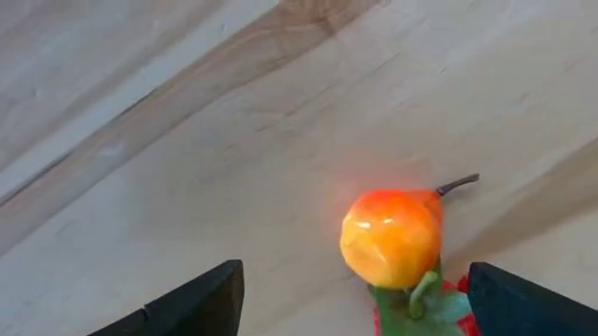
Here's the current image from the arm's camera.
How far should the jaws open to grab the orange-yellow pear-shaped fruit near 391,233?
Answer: Roughly 30 millimetres.
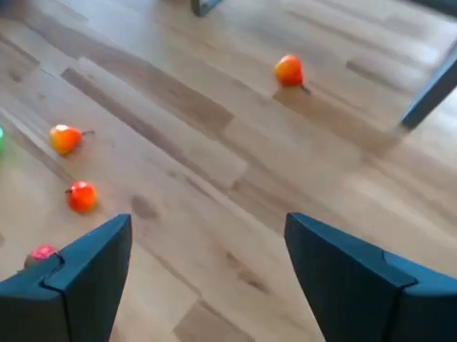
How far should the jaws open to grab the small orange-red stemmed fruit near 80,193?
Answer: Roughly 28 millimetres.
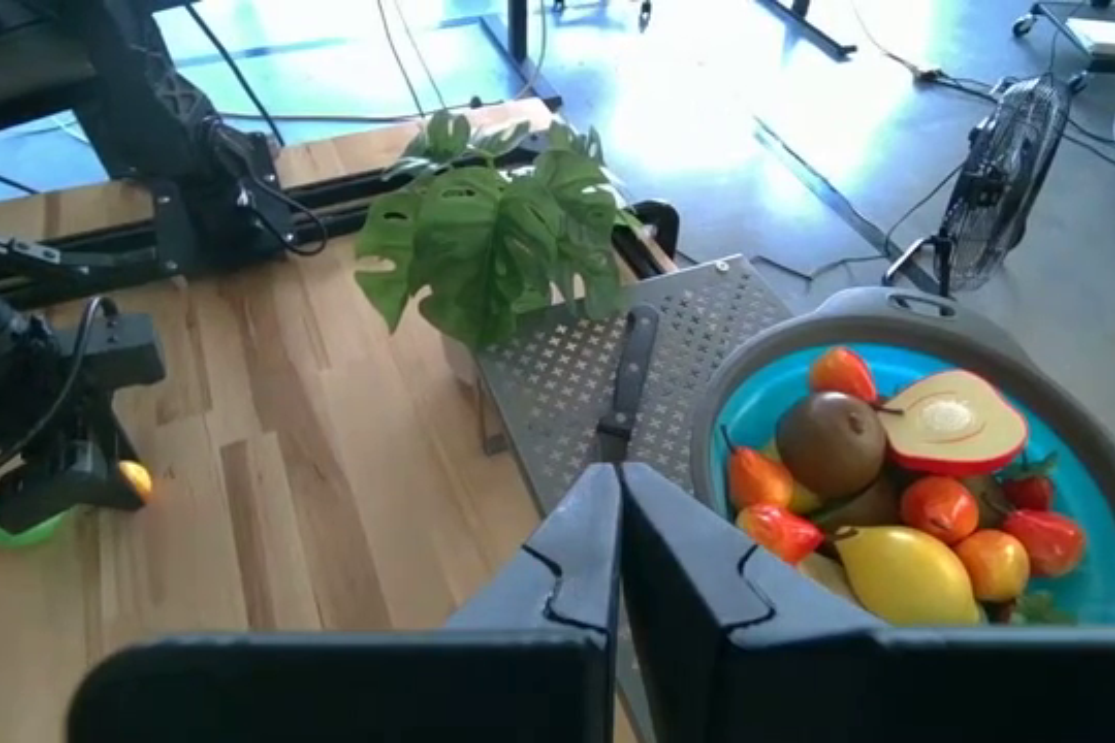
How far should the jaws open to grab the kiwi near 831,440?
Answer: Roughly 48 millimetres.
